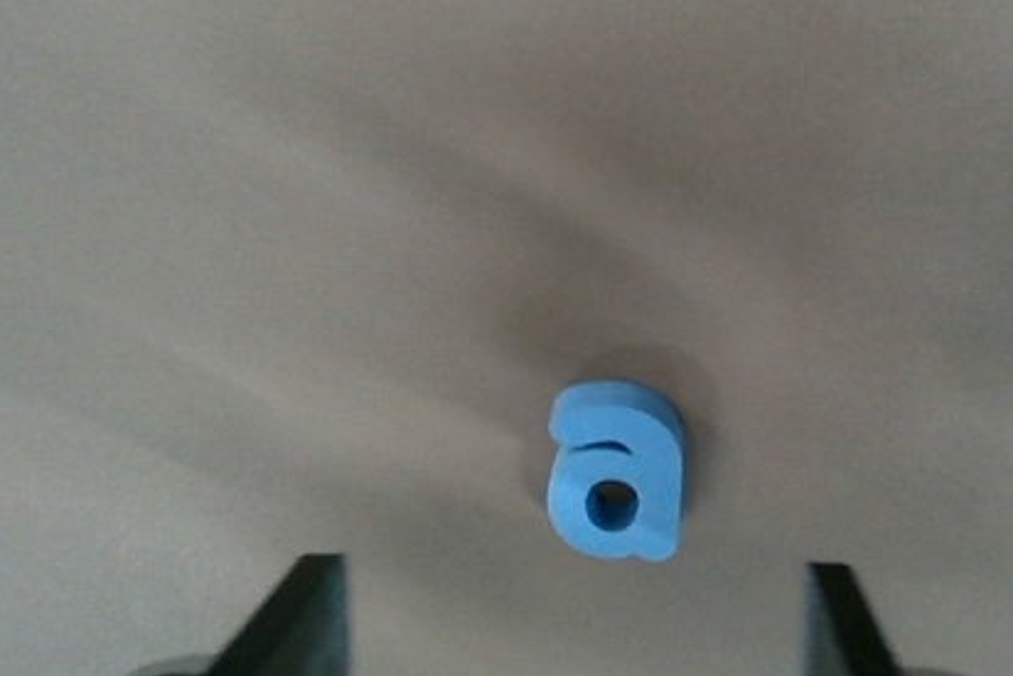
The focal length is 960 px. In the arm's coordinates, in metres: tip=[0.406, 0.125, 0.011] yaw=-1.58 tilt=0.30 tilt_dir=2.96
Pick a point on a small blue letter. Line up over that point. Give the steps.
Small blue letter: at (620, 475)
Going straight down, the gripper lands at: (582, 567)
Error right in the picture ≈ 0.008 m
Error up in the picture ≈ 0.021 m
Picture right, in the arm's axes = (cos(yaw), sin(yaw)) = (cos(-1.58), sin(-1.58)) = (-0.009, -1.000)
Picture up, in the arm's axes = (-sin(yaw), cos(yaw)) = (1.000, -0.009)
Move = error right · picture right + error up · picture up = 0.008 · (-0.009, -1.000) + 0.021 · (1.000, -0.009) = (0.021, -0.008) m
Target = tip + move = (0.406, 0.125) + (0.021, -0.008) = (0.427, 0.117) m
Length of the move = √(0.021² + (-0.008)²) = 0.022 m
Lined up already (within 0.02 m)? 0.022 ≥ 0.02, so no
